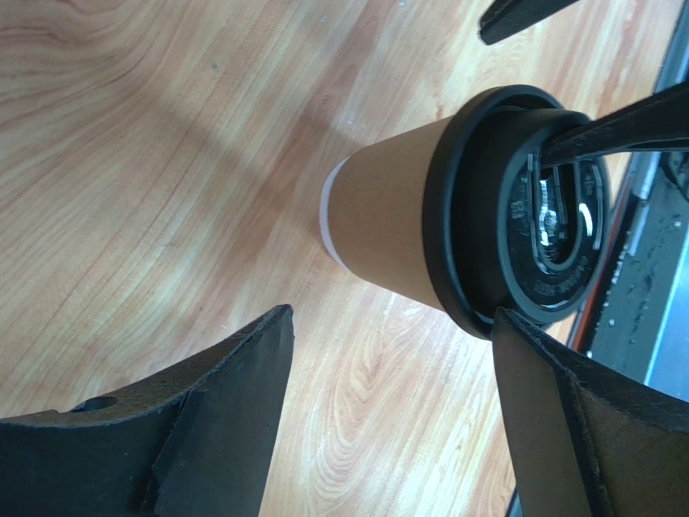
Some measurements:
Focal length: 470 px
Let me know the depth of the takeout coffee at pixel <387, 210>. (Unit: mm)
Estimated at 163 mm.
Does the desk at pixel <91, 161> fall at a range of less than 400 mm from the camera? True or false?
True.
How far apart, point to point, are the takeout coffee at pixel <387, 210> and the spot at <340, 91>? (Unit: mm)
The distance is about 84 mm.
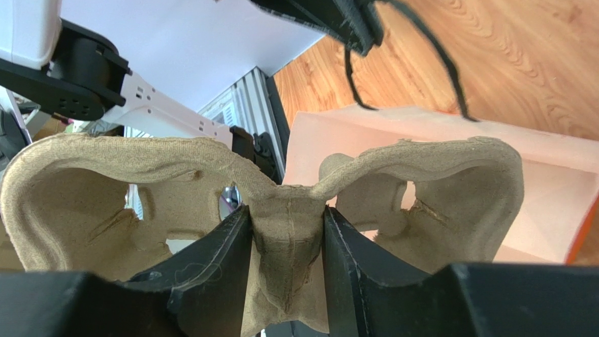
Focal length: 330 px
Let me know the depth of the cup carrier at pixel <72, 175>. (Unit: mm)
Estimated at 121 mm.
Does the spot at <558, 60> fall at a range of less than 750 mm from the camera? True or false?
True.
How far apart, point to point, are the spot at <39, 79> and the cup carrier at pixel <72, 175>? (Unit: mm)
The distance is about 288 mm.
